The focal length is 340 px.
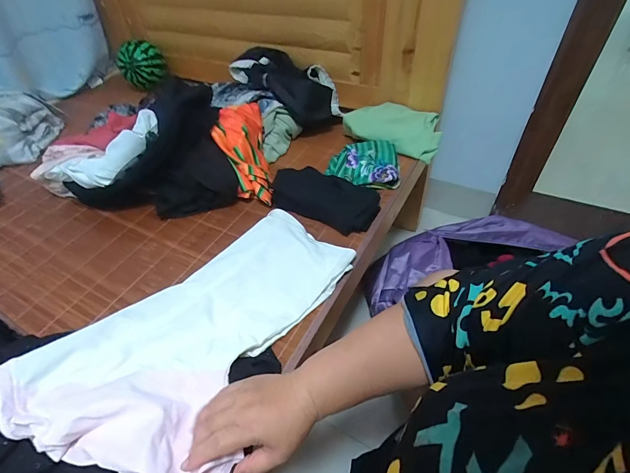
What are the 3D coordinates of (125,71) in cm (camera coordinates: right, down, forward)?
(-65.2, -56.7, 116.7)

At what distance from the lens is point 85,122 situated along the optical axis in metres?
1.09

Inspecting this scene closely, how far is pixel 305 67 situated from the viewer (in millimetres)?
965

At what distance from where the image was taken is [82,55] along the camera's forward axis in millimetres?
1232

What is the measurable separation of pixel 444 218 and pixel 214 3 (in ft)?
3.45

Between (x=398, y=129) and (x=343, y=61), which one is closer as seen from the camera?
(x=398, y=129)

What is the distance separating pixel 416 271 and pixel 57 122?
3.745ft

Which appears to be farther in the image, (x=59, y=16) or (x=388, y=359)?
(x=59, y=16)

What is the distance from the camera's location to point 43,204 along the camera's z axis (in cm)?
79.2

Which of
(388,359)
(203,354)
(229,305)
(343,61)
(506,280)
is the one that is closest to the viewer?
(506,280)

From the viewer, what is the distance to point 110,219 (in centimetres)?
71.1

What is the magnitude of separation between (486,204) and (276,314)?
974 mm

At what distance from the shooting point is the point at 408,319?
1.197 feet

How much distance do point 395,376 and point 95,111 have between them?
49.50 inches

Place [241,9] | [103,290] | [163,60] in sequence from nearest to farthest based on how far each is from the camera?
[103,290] → [241,9] → [163,60]

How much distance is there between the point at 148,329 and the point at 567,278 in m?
0.49

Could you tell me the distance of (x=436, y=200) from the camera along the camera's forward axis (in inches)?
47.36

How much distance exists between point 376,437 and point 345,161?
1.981ft

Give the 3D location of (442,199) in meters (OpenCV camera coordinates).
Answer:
(0.450, -0.130, 1.198)

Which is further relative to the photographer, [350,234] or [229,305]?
[350,234]

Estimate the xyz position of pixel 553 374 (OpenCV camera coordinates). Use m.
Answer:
(0.151, 0.087, 0.215)

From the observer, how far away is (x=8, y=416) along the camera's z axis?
1.210 feet

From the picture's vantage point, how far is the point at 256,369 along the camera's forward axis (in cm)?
44.7
